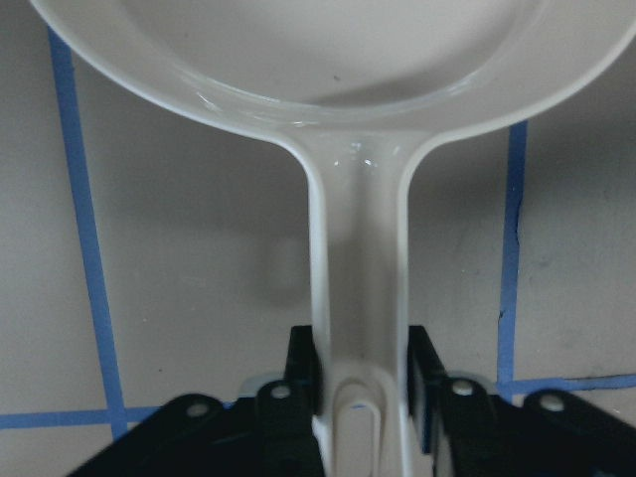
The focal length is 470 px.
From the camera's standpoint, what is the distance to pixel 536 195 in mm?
264

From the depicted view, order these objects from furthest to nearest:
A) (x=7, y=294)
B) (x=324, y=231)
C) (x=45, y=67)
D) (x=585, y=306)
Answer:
1. (x=585, y=306)
2. (x=7, y=294)
3. (x=45, y=67)
4. (x=324, y=231)

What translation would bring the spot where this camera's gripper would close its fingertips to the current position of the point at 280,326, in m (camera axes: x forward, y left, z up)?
(0.112, 0.038, -0.013)

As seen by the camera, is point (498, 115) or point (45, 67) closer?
point (498, 115)

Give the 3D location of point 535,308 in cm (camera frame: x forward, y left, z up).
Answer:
(27.9, -12.6, -4.3)

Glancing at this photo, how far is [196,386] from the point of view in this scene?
27.6 cm

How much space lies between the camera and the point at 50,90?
9.27 inches

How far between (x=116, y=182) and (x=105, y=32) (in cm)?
10.5

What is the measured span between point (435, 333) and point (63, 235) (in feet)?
0.716

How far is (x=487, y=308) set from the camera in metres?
0.277

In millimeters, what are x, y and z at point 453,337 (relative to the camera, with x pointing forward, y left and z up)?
(280, -77, -60)

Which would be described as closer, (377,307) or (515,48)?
(377,307)

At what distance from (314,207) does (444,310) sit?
0.516ft

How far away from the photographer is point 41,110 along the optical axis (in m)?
0.237

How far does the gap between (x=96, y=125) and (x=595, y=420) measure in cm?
24.6

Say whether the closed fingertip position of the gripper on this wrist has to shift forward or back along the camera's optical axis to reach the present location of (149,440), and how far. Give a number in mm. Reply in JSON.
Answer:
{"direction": "back", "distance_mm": 67}

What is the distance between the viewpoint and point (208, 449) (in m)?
0.099

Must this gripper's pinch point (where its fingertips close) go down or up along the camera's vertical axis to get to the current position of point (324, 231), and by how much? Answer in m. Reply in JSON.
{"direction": "up", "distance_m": 0.041}

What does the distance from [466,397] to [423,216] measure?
16.5 centimetres

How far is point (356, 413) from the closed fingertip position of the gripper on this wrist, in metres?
0.021

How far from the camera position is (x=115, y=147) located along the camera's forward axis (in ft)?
0.799

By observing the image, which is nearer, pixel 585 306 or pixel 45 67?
pixel 45 67

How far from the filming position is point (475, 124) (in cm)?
14.8

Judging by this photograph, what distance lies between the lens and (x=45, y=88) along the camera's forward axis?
0.235m

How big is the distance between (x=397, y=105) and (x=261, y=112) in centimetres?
5.7

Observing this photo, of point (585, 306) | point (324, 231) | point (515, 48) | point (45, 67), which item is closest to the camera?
point (324, 231)

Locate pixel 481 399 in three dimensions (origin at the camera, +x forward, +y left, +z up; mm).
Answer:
(106, -35, -37)
